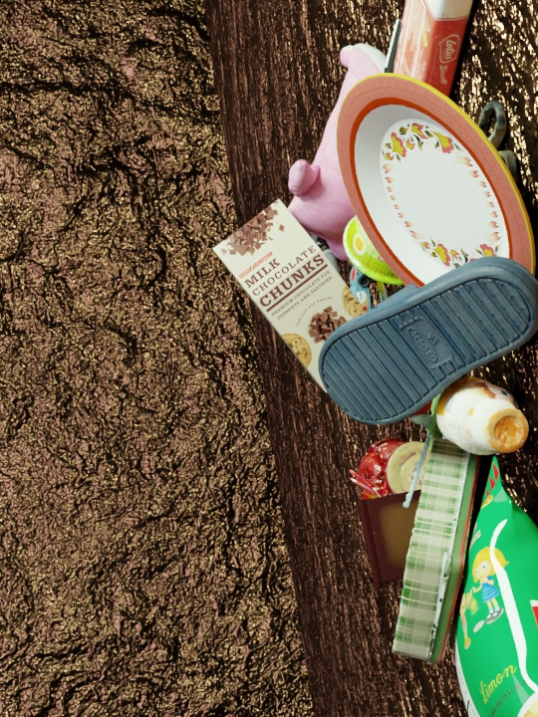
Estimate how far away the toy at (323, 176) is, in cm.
104.5
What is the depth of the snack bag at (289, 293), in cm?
106.8
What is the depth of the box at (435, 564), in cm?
83.2
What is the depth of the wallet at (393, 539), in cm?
94.8
